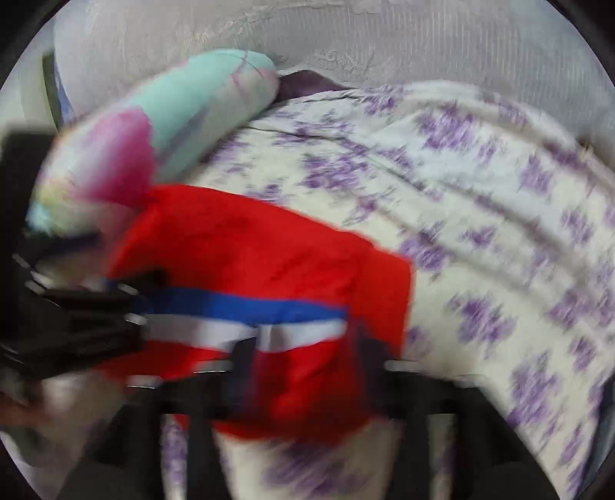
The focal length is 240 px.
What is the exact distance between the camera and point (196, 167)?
0.830 ft

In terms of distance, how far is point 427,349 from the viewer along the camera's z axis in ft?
0.450

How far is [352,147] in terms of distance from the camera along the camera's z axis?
0.225m

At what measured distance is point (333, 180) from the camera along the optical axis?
0.216 m

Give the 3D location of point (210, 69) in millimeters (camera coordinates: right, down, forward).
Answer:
(-125, -246, 209)

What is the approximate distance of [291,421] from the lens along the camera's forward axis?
10.3cm

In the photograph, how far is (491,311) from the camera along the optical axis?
0.470 ft

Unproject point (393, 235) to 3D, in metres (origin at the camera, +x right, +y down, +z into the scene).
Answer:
(0.070, -0.022, 0.187)

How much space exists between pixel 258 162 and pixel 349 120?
4.76 inches

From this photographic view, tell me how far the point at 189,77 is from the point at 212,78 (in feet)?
0.099

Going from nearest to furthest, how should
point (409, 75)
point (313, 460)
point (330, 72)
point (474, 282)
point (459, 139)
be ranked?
1. point (313, 460)
2. point (474, 282)
3. point (459, 139)
4. point (409, 75)
5. point (330, 72)

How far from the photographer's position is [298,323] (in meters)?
0.126

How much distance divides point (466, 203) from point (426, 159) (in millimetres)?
62

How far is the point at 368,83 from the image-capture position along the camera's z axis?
26.4 centimetres

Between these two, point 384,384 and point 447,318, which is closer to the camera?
point 384,384

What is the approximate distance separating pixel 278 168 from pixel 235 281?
0.482 ft

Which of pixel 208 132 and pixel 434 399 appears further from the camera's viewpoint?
pixel 208 132
